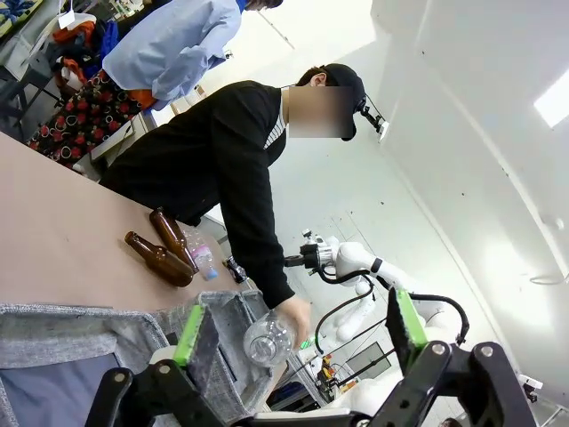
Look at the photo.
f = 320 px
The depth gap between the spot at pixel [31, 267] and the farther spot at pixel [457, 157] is 2.1 meters.
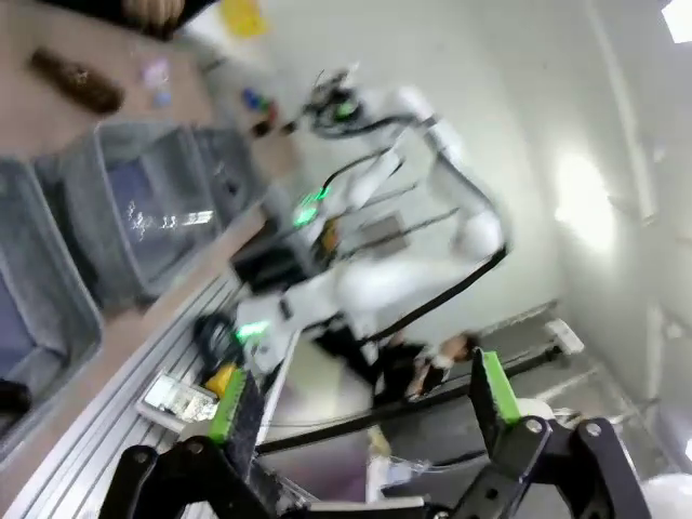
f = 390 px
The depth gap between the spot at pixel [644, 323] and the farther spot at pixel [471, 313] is 1.7 meters.
